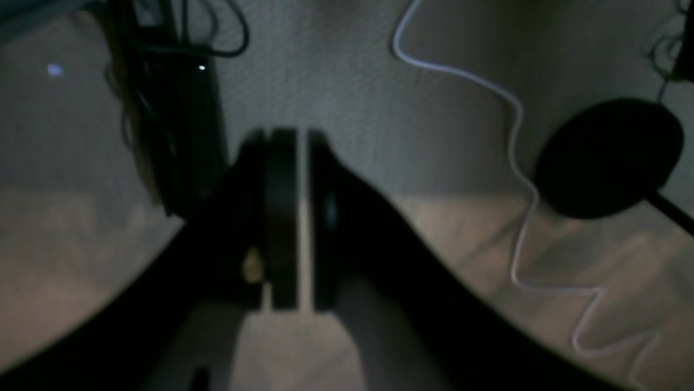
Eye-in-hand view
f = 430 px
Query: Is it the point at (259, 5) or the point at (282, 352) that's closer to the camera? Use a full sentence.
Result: Comparing the point at (259, 5) with the point at (282, 352), the nearer to the camera is the point at (259, 5).
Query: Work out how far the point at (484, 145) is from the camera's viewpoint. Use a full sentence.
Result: Relative to the camera, the point at (484, 145) sits at a depth of 39.6cm.
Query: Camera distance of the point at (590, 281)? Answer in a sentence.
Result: The camera's distance to the point at (590, 281) comes out to 51.0cm.
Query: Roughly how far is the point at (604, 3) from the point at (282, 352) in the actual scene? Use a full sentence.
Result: The estimated distance from the point at (282, 352) to the point at (604, 3) is 44.3cm.
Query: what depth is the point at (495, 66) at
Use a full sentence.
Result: The estimated depth of the point at (495, 66) from the camera is 35.9cm.
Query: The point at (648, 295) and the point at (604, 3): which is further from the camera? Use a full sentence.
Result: In this photo, of the point at (648, 295) and the point at (604, 3), the more distant one is the point at (648, 295).
